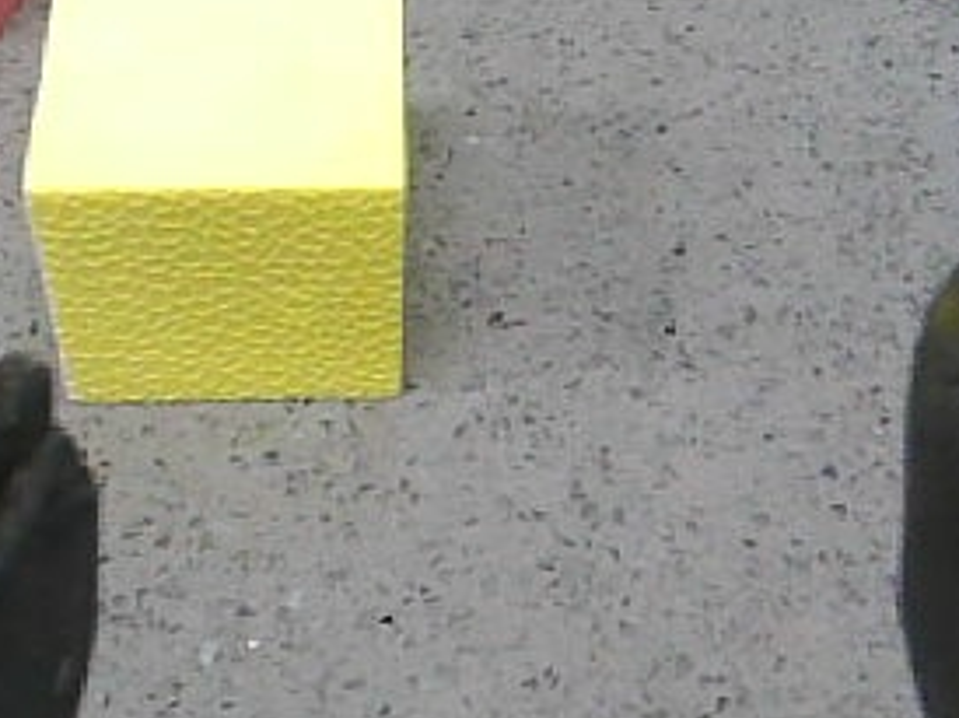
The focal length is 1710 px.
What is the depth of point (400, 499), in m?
0.302
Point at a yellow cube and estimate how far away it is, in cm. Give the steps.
Pixel: (211, 169)
Endpoints: (26, 166), (404, 166)
Size in the image = 404 - 26 = 378 px
True size ≈ 5.9 cm
Distance from the camera = focal length · true size / size in the image = 1710 · 5.9 / 378 = 26.7 cm
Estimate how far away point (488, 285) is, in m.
0.336
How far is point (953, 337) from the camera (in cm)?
10.9
